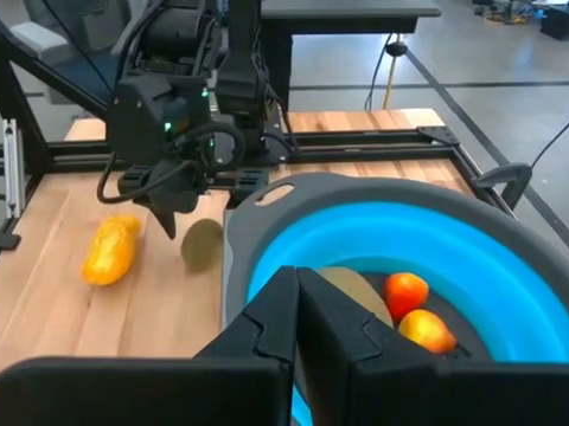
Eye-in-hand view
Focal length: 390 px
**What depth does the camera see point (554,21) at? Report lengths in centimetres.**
Approximately 365.5cm.

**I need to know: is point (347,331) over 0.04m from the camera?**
Yes.

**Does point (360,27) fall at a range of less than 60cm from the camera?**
No.

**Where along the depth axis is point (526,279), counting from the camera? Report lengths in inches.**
Approximately 9.6in.

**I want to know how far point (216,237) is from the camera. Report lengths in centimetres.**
Approximately 50.0cm.

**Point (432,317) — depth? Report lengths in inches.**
Approximately 10.5in.

